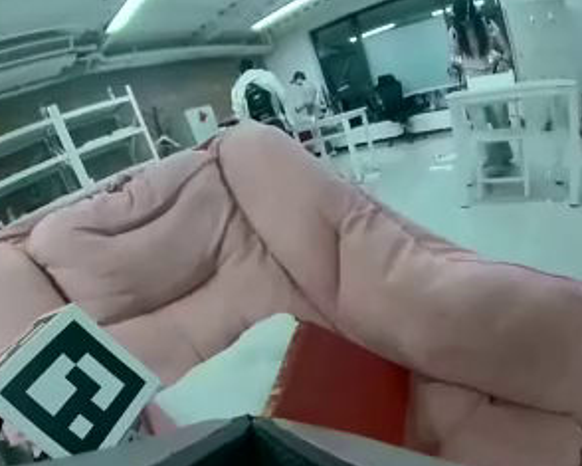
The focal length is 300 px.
(1) Compared to the point at x=414, y=270, how much farther from the lens is the spot at pixel x=78, y=185? Give it in metres. Digits only.
Solution: 2.470
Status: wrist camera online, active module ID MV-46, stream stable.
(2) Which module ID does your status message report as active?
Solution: The active module ID is MV-46.
(3) The spot at pixel x=161, y=415 is less than 0.7 meters from camera, true? Reply YES or NO.
Solution: YES
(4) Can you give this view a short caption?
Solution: Pink sofa in a bright workspace
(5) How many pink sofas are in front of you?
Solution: One
(6) Compare the point at x=345, y=389 with the spot at pixel x=20, y=102: which one is closer to the camera?
Solution: point at x=345, y=389
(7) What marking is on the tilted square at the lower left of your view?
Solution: It has a black-and-white blocky fiducial marker pattern.
